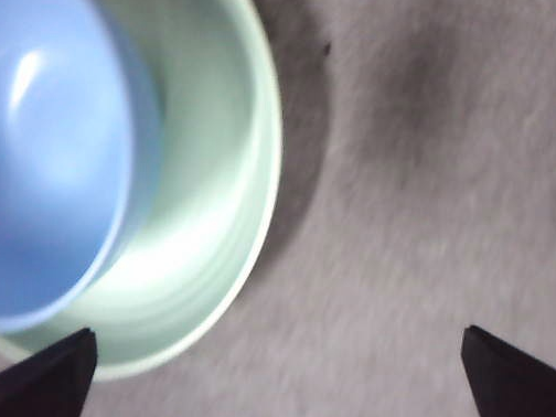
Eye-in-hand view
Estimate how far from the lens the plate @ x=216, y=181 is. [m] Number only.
0.215
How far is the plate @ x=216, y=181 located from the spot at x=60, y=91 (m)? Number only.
0.088
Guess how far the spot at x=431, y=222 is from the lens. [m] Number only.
0.191
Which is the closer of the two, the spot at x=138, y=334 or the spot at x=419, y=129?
spot at x=419, y=129
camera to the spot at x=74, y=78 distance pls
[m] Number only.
0.230
